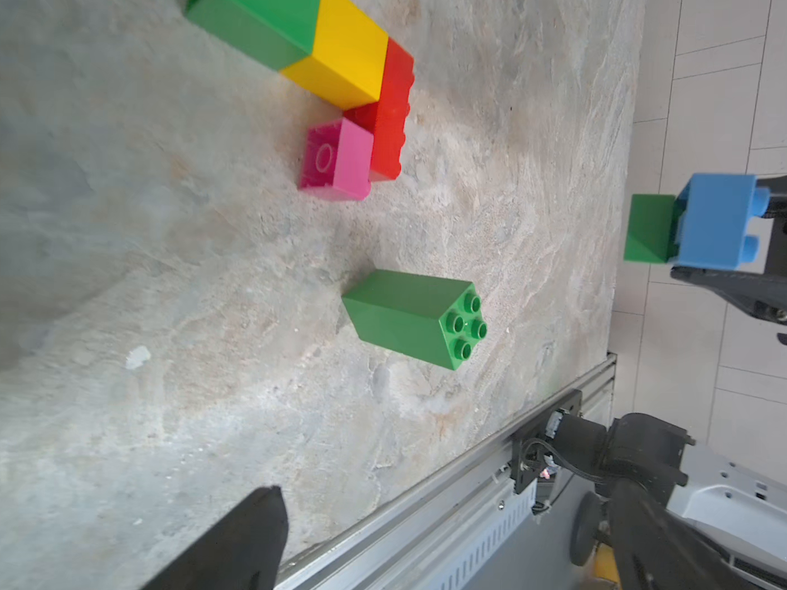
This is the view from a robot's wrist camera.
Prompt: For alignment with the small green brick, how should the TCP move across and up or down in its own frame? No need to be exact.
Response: Right by 10 cm, up by 3 cm

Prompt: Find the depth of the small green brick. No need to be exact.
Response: About 19 cm

